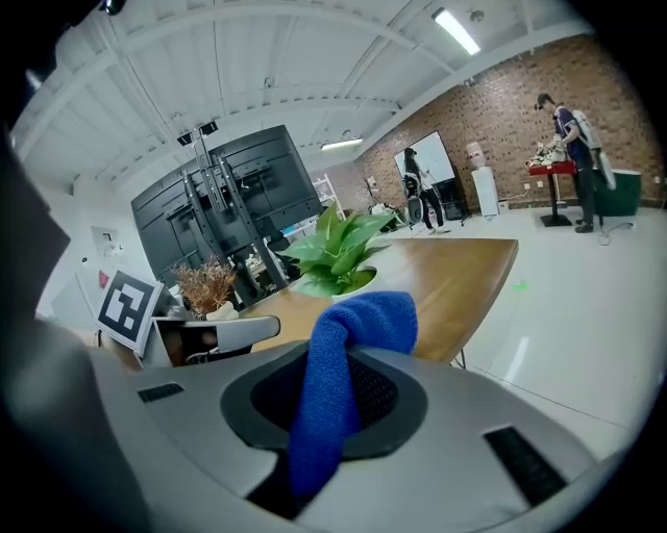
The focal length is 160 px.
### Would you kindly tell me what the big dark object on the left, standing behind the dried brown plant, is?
It appears to be a large screen on a stand, seen from behind.

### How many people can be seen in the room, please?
Two people can be seen in the room.

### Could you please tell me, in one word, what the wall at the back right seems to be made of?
Brick

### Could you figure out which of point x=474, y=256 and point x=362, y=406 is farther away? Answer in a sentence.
The more distant is point x=474, y=256.

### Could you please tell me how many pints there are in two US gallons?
Sixteen pints

